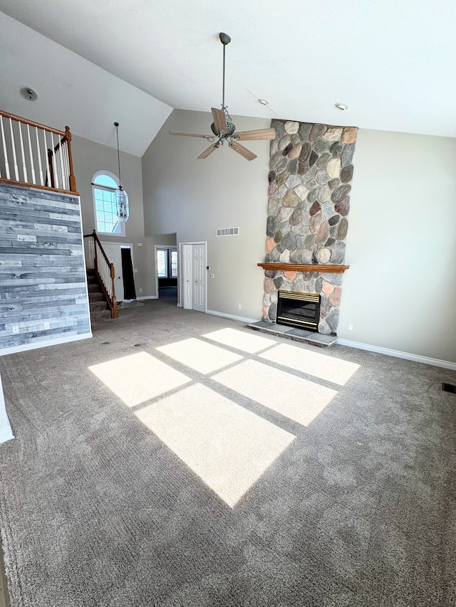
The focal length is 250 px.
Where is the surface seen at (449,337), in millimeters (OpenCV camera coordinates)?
(3291, 509, 3760)

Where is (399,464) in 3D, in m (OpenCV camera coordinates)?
(1.36, 1.28, 2.01)

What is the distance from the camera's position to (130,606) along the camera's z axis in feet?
3.72

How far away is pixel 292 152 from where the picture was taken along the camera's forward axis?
5.09 metres

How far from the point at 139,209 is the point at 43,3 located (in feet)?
18.3

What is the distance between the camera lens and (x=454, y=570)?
4.31 ft

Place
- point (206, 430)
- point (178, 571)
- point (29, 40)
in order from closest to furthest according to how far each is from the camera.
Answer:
point (178, 571) → point (206, 430) → point (29, 40)

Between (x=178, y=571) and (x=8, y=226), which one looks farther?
(x=8, y=226)

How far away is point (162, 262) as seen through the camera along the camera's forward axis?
12734 millimetres

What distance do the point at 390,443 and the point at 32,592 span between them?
2581 mm

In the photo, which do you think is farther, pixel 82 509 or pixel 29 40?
pixel 29 40

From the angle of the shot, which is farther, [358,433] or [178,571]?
[358,433]

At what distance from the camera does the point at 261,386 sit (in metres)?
3.16

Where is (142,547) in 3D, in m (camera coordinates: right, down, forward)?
(-0.47, 1.33, 1.38)

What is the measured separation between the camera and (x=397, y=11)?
183 centimetres

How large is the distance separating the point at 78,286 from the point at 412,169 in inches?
236

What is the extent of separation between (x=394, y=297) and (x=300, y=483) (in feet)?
11.6

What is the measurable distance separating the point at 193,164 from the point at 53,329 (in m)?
5.52

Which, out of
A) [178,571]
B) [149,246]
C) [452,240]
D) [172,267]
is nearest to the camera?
[178,571]

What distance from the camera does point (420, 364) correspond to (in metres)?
3.94

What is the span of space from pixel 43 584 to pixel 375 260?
5066mm

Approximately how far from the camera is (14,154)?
4.08 m

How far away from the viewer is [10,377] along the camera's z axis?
3354mm
